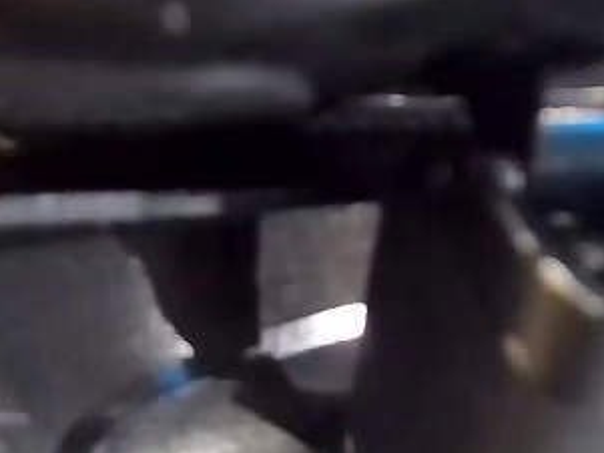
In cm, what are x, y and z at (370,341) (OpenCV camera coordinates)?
(0.7, 1.3, 6.5)

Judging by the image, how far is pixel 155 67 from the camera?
0.170 ft

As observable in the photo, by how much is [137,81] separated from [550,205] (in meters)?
0.03

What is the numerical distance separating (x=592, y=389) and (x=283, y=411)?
6.7 cm

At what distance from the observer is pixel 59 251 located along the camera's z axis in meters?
0.08

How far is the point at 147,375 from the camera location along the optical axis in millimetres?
95

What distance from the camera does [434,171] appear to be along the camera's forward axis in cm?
5.0

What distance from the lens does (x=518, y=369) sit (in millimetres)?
44

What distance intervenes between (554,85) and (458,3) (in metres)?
0.01

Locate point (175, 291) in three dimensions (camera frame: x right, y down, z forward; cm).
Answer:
(-1.9, 1.0, 8.9)

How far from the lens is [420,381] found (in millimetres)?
54

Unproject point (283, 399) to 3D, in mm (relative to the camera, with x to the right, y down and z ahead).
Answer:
(-3, 30, 100)

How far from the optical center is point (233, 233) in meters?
0.09

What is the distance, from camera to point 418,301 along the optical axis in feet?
0.17

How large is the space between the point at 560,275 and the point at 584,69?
2.6 centimetres

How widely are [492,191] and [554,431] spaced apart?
0.058ft

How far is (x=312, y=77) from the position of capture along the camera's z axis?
2.43 inches
